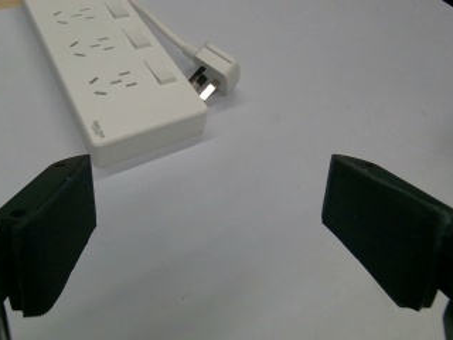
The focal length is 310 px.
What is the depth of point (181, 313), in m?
0.168
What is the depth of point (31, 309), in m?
0.072
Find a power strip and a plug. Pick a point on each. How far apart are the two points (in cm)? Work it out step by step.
Power strip: at (138, 108), depth ≈ 21.3 cm
Plug: at (215, 77), depth ≈ 24.8 cm
Offset in the image plane ≈ 6.5 cm
Depth offset = 24.8 − 21.3 = 3.5 cm
Distance = √(offset in the image plane² + depth offset²) = √(6.5² + 3.5²) = 7.4 cm
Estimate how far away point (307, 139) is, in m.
0.251
